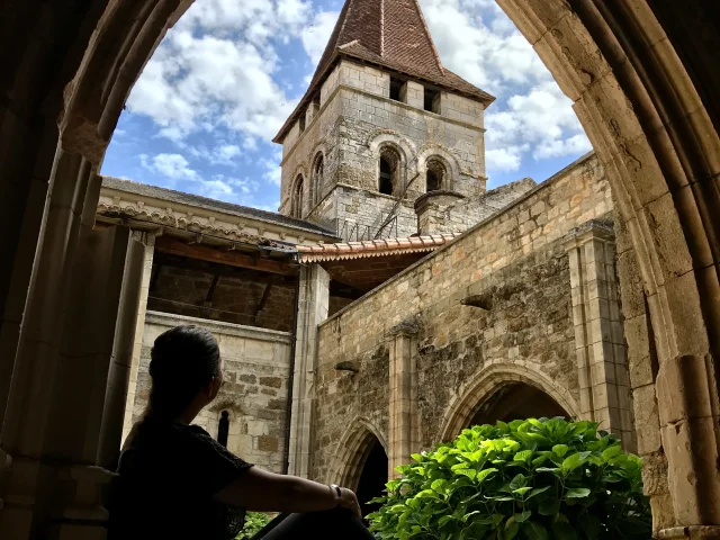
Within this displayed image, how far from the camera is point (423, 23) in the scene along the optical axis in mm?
30672

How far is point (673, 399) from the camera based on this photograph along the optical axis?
2.53 meters

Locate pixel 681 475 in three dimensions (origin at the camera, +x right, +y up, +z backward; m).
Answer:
(1.01, -0.64, -2.45)

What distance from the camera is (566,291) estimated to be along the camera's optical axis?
7812mm

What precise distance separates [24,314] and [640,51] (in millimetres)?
2232

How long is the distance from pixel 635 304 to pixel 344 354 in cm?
958

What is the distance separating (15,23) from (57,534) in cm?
107

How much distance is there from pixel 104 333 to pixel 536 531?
2238 mm

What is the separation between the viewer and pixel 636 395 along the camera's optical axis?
2873mm

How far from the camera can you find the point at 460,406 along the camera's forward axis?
931cm

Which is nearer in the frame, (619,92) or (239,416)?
(619,92)

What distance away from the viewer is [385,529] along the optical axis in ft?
14.2

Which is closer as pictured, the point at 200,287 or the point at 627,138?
the point at 627,138

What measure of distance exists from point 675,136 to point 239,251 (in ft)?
39.4

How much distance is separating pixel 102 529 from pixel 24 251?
1.93ft

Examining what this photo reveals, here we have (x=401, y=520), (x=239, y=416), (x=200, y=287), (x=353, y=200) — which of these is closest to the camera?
(x=401, y=520)

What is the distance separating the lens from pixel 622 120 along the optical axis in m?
2.85

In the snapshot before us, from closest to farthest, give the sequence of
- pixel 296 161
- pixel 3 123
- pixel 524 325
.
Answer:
pixel 3 123 → pixel 524 325 → pixel 296 161

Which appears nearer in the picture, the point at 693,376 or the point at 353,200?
the point at 693,376

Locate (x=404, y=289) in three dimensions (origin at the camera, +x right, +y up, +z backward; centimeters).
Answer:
(62, -28, -1092)

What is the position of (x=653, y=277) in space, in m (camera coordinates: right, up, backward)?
(1.04, -0.03, -2.78)

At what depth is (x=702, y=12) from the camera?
2734 millimetres

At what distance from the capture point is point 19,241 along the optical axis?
1602 mm
